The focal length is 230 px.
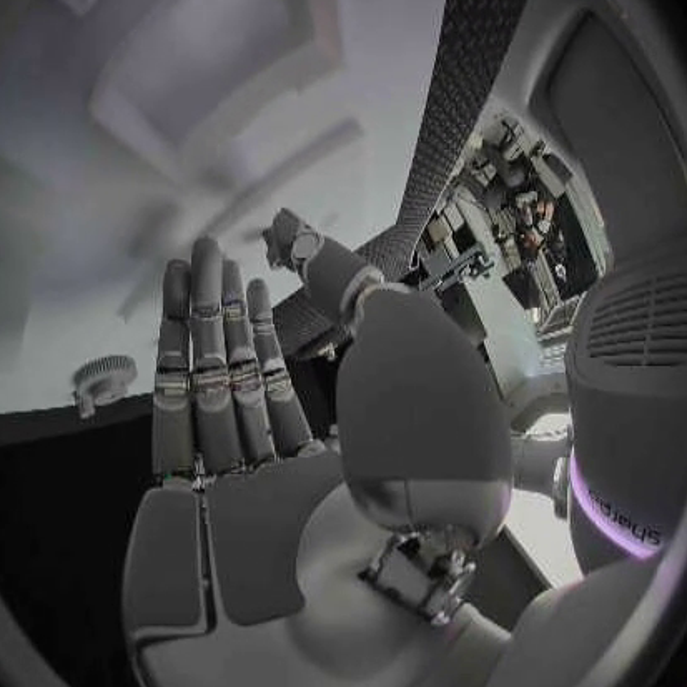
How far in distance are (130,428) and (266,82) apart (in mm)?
901

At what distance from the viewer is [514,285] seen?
238.8cm

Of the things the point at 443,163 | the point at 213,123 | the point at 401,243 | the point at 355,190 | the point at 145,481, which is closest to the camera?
the point at 213,123

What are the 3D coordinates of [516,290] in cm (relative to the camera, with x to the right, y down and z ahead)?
(224.1, -49.8, 238.1)

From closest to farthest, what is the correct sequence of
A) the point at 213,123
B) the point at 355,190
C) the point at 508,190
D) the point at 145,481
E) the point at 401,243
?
the point at 213,123 < the point at 355,190 < the point at 401,243 < the point at 145,481 < the point at 508,190

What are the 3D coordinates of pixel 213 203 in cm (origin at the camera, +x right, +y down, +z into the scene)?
(-6.3, -5.5, 8.8)

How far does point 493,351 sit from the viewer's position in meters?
3.175

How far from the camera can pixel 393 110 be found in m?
0.098

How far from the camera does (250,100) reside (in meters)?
0.057

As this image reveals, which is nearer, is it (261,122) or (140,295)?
(261,122)

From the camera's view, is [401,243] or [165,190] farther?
[401,243]

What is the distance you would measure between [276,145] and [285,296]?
0.185 metres

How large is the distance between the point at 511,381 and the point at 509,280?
146.2 centimetres

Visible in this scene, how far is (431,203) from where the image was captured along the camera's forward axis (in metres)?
0.276

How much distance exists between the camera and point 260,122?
6.8 centimetres

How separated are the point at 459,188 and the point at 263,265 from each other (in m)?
3.060

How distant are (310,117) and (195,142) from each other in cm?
5.1

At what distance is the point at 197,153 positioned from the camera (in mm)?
62

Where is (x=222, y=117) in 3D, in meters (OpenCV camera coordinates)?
(-0.043, -0.066, 0.056)

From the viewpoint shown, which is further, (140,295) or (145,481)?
(145,481)

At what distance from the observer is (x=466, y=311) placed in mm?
1328

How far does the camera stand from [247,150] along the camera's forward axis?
2.98 inches

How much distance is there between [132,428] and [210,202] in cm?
84.8
